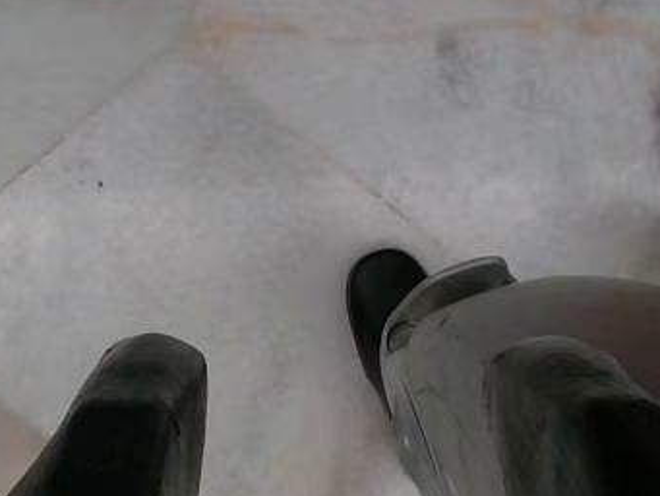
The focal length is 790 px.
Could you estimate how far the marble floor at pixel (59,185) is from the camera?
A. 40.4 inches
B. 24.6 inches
B. 24.6 inches
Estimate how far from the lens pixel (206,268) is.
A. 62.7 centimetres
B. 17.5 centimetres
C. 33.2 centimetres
A. 62.7 centimetres
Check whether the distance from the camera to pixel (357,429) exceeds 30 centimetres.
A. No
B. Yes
B. Yes
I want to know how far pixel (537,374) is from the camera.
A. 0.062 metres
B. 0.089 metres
B. 0.089 metres
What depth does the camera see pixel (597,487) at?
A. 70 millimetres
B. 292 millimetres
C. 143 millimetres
A. 70 millimetres
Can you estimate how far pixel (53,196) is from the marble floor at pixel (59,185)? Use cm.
1.0 centimetres.
